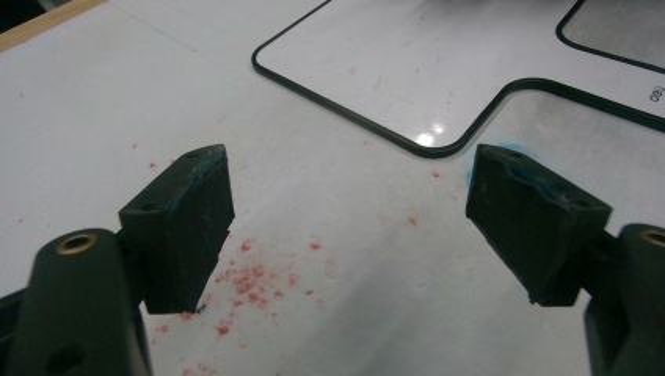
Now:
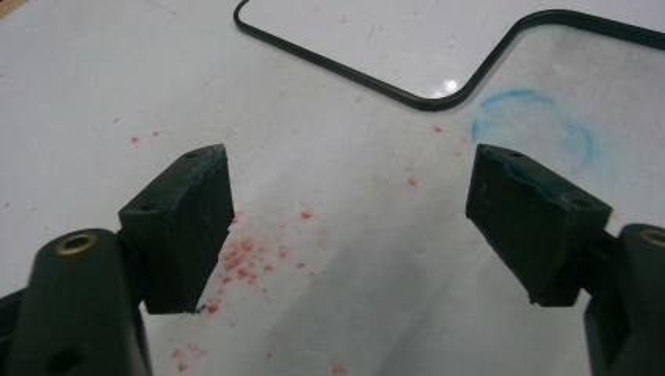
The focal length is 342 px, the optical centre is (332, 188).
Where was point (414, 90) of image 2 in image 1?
[415, 138]
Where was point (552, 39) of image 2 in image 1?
[535, 103]
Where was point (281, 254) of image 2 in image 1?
[291, 281]
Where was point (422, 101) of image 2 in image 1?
[423, 148]
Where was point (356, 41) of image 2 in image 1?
[364, 91]
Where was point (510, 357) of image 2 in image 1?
out of view
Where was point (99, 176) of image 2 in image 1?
[116, 197]
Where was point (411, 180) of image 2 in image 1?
[412, 219]
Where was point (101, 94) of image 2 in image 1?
[120, 120]
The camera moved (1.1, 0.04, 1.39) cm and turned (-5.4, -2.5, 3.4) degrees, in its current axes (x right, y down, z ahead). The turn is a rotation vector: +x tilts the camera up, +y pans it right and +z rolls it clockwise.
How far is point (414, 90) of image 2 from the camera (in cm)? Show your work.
Same point in image 1: (415, 138)
Lens distortion: small
With the camera's turn undone = (415, 138) rotated by (5.4, 2.5, -3.4) degrees = (429, 98)
Shift in x = 429 - 414 = 15 px
Pixels from centre = 429 - 332 = 97 px
Depth = (focal length * move right - pixels from centre * move ahead) / shift = (342 * 1.1 - 97 * 1.39) / 15 = (376.2 - 134.83) / 15 = 241.37 / 15 = 16.1 cm
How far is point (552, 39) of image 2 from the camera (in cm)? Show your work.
Same point in image 1: (535, 103)
Lens distortion: small
With the camera's turn undone = (535, 103) rotated by (5.4, 2.5, -3.4) degrees = (556, 52)
Shift in y = 52 - 39 = 13 px
Pixels from centre = 52 - 188 = -136 px
Depth = (focal length * move down - pixels from centre * move ahead) / shift = (342 * 0.04 - (-136) * 1.39) / 13 = (13.68 - (-189.04)) / 13 = 202.72 / 13 = 15.6 cm
